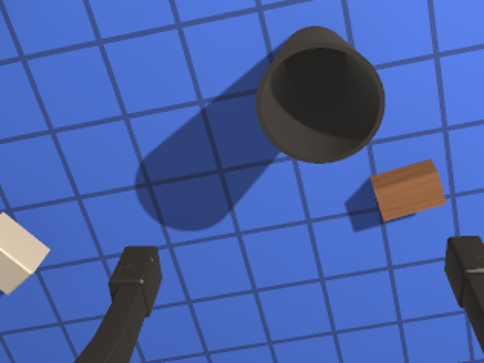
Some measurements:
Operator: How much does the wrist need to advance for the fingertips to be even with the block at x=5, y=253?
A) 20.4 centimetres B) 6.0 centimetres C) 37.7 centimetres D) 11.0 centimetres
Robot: A
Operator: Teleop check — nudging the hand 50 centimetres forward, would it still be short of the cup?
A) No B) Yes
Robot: A
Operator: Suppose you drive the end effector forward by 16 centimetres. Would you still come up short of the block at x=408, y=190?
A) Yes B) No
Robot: A
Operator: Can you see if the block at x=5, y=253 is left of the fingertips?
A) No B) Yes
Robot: B
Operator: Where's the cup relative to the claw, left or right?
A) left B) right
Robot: B
